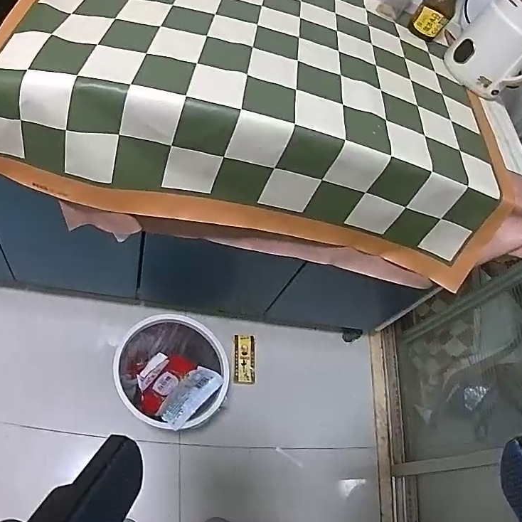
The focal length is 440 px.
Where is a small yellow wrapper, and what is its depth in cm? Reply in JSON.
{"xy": [246, 359], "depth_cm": 123.2}
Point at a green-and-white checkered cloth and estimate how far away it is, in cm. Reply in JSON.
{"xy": [244, 91], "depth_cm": 52.7}
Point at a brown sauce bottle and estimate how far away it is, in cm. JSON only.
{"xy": [440, 6], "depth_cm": 74.6}
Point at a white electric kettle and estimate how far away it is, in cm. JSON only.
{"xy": [500, 41], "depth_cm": 68.8}
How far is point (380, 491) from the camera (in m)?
1.243
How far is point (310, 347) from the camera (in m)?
1.333
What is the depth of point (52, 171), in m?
0.514
